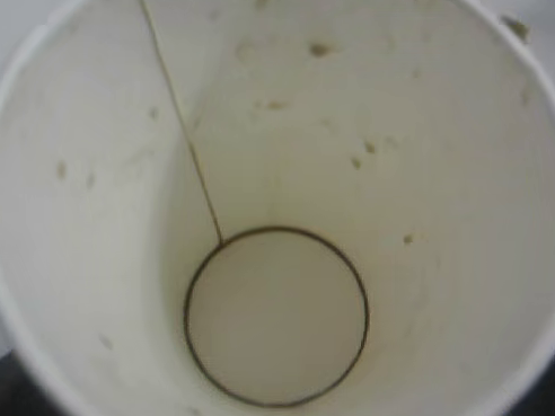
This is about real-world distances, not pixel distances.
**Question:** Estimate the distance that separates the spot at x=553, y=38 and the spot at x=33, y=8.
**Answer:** ~24 cm

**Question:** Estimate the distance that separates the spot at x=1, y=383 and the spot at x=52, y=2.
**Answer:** ~22 cm

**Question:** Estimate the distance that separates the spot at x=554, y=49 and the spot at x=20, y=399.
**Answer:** ~26 cm

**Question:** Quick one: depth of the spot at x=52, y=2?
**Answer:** ~26 cm

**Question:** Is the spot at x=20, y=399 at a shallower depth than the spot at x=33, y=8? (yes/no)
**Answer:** yes

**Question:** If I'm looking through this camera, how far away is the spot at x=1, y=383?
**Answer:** ~9 cm

